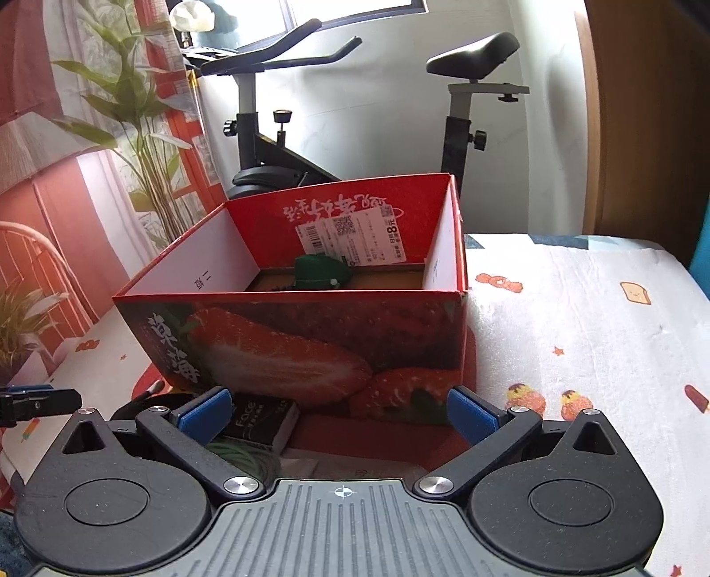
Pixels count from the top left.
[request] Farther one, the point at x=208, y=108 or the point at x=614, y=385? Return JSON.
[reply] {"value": "point at x=208, y=108"}
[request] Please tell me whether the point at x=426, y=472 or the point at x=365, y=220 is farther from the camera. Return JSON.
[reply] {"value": "point at x=365, y=220"}
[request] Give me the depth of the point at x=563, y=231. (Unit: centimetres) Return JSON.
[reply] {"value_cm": 64.0}
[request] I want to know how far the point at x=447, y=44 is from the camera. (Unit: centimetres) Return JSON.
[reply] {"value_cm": 72.8}
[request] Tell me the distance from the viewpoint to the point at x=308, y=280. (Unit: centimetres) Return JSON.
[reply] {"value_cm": 37.4}
